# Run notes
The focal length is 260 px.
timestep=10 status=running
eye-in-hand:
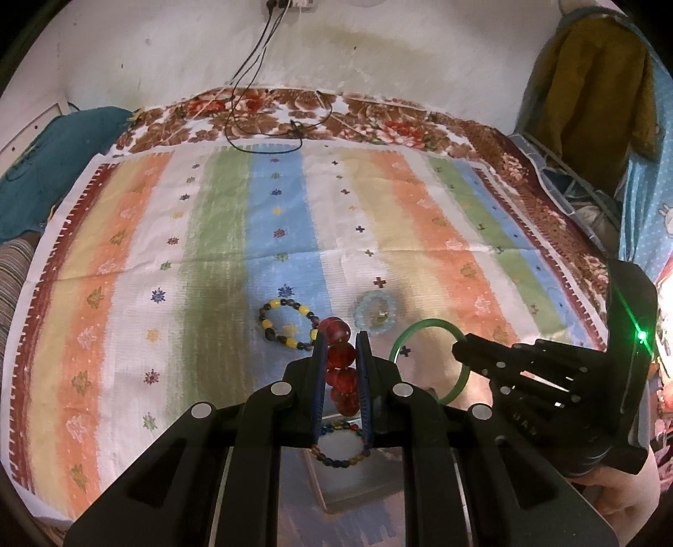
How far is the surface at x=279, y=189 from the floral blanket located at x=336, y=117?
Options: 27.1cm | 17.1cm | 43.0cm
43.0cm
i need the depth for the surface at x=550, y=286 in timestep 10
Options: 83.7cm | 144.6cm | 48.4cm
48.4cm
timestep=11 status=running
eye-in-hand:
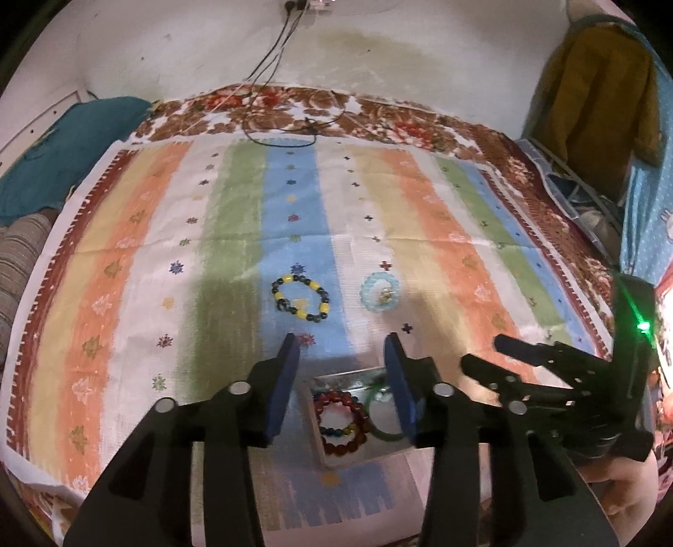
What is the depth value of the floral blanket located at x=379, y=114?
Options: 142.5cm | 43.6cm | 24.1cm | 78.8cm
78.8cm
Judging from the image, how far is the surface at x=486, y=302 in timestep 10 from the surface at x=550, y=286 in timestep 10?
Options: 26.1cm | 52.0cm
26.1cm
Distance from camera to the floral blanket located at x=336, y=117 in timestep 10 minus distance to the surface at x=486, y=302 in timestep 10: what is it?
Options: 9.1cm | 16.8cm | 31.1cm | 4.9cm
31.1cm
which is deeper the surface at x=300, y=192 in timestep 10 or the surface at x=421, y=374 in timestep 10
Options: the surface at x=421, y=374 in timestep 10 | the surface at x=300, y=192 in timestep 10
the surface at x=300, y=192 in timestep 10
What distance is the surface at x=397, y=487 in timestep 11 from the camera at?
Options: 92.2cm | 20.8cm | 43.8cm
20.8cm
